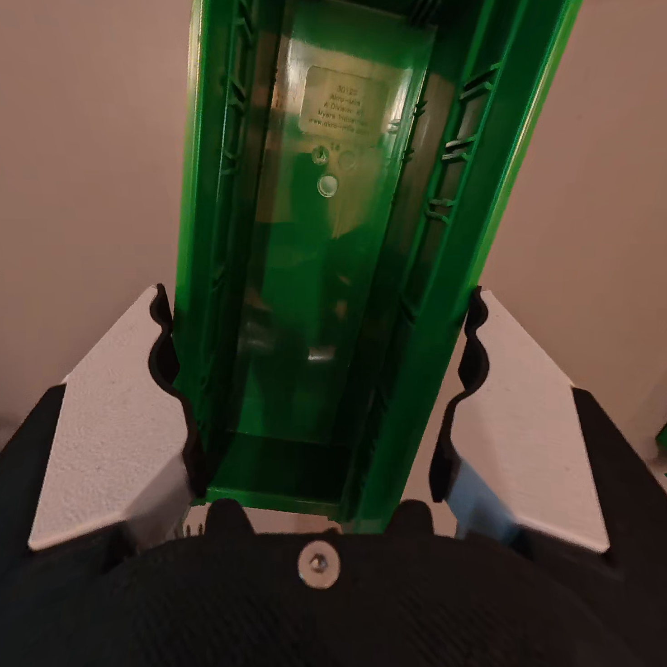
In the real scene, the point at (130, 456) and the point at (319, 318) are separated by 15.9 cm, point to point.
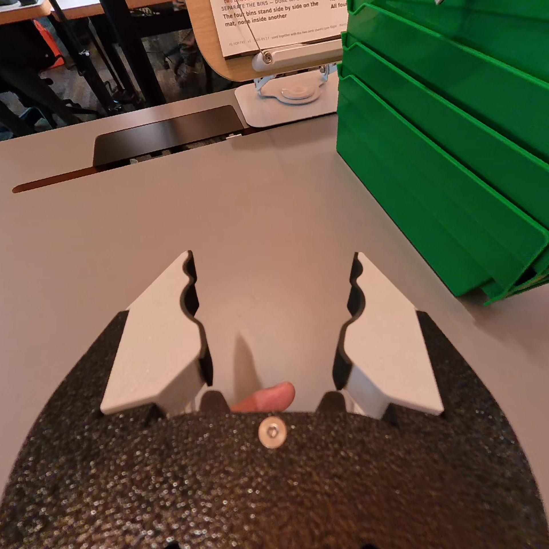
In the real scene, the point at (51, 57) and the point at (9, 110) are separated by 51.6 cm, point to point.
